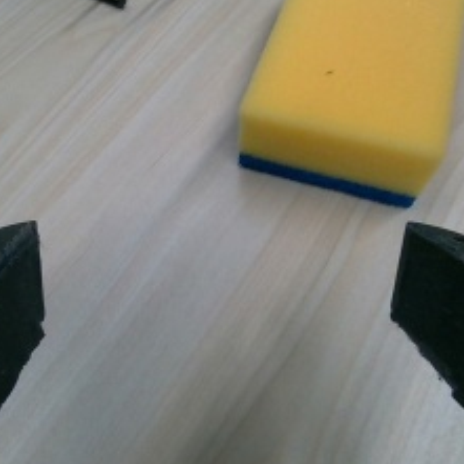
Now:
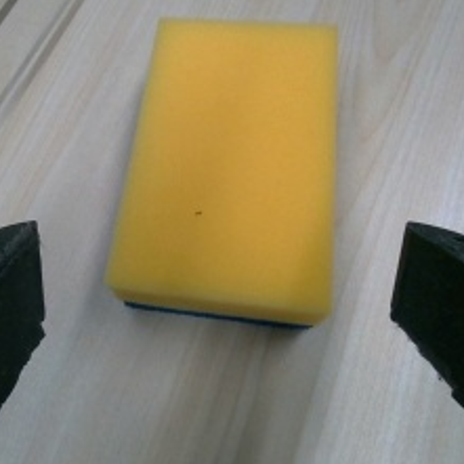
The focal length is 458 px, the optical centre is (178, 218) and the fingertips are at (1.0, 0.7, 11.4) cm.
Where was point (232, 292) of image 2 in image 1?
[352, 132]
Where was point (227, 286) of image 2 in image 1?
[349, 127]
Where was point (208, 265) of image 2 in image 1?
[334, 109]
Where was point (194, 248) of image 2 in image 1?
[322, 96]
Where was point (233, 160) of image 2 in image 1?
[365, 40]
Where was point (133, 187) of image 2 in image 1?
[273, 49]
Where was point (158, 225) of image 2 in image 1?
[292, 76]
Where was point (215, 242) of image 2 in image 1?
[342, 94]
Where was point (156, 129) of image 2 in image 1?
[299, 11]
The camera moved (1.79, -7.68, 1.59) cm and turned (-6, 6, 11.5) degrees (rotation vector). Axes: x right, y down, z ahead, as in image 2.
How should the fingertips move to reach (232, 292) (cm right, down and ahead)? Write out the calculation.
Same point in image 1: (352, 132)
Lens distortion: small
With the camera's turn undone = (352, 132) rotated by (6, -6, -11.5) degrees = (278, 56)
Shift in y = 56 - 292 = -236 px
Pixels from centre = 56 - 218 = -162 px
Depth = (focal length * move down - pixels from centre * move ahead) / shift = (458 * (-7.68) - (-162) * 1.59) / (-236) = (-3517.44 - (-257.58)) / (-236) = -3259.86 / (-236) = 13.8 cm
Right of the camera = (x - centre x) * depth / focal length = (232 - 178) * 13.8 / 458 = 1.6 cm
Down from the camera = (y - centre y) * depth / focal length = (292 - 218) * 13.8 / 458 = 2.2 cm
From the fingertips = (right, down, depth) - fingertips = (1.6, 2.2, 13.8) - (1.0, 0.7, 11.4) = (0.6, 1.5, 2.4) cm
If I closed now, would that point be between the fingertips? no
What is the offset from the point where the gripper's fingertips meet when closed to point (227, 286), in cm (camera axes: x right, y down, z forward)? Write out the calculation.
Same point in image 1: (349, 127)
Lens distortion: small
With the camera's turn undone = (349, 127) rotated by (6, -6, -11.5) degrees = (275, 52)
Shift in y = 52 - 286 = -234 px
Pixels from centre = 52 - 218 = -166 px
Depth = (focal length * move down - pixels from centre * move ahead) / shift = (458 * (-7.68) - (-166) * 1.59) / (-234) = (-3517.44 - (-263.94)) / (-234) = -3253.5 / (-234) = 13.9 cm
Right of the camera = (x - centre x) * depth / focal length = (227 - 178) * 13.9 / 458 = 1.5 cm
Down from the camera = (y - centre y) * depth / focal length = (286 - 218) * 13.9 / 458 = 2.1 cm
From the fingertips = (right, down, depth) - fingertips = (1.5, 2.1, 13.9) - (1.0, 0.7, 11.4) = (0.5, 1.4, 2.5) cm
If I closed now, would that point be between the fingertips? no
